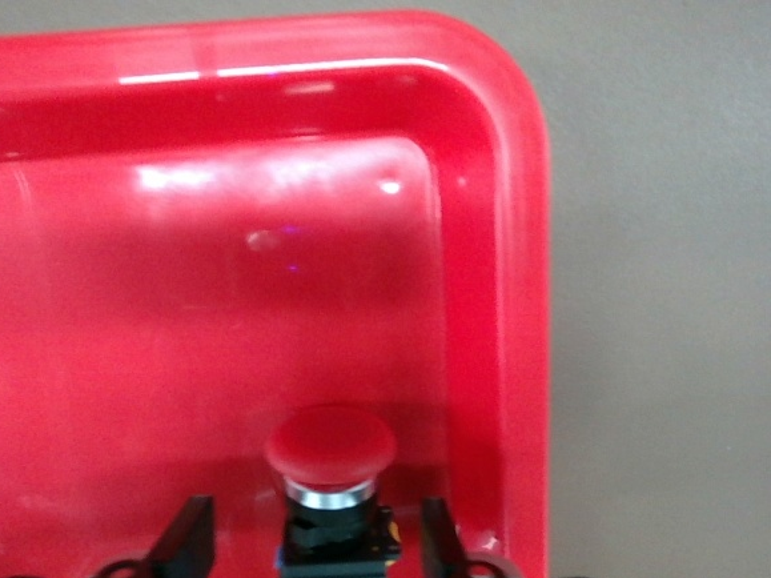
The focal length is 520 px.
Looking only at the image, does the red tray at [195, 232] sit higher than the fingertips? yes
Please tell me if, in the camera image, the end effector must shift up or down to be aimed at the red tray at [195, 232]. up
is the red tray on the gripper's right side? no
